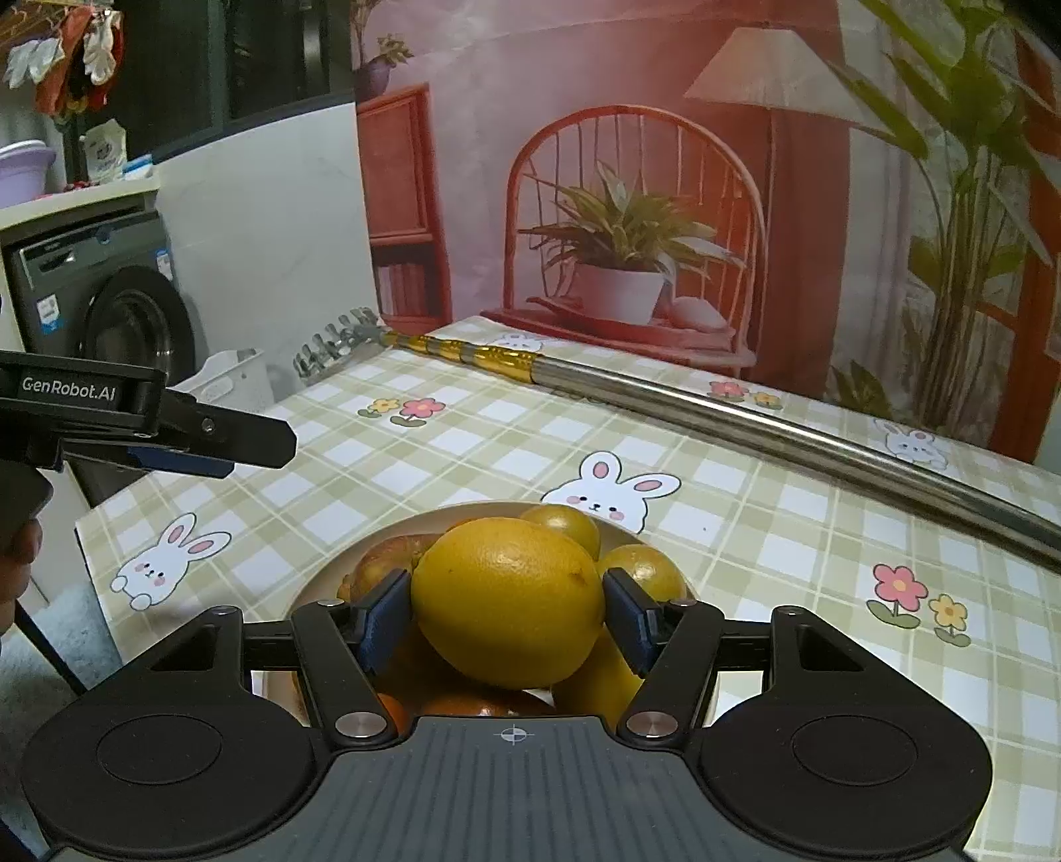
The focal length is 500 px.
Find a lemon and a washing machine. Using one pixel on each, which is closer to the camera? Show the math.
Lemon: pixel (506, 594), depth ≈ 12.1 cm
Washing machine: pixel (126, 294), depth ≈ 101.1 cm
Compare the depths: 12.1 < 101.1
Closer to the camera: lemon
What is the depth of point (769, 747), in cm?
4.7
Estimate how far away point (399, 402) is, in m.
0.475
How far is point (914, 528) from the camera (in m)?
0.261
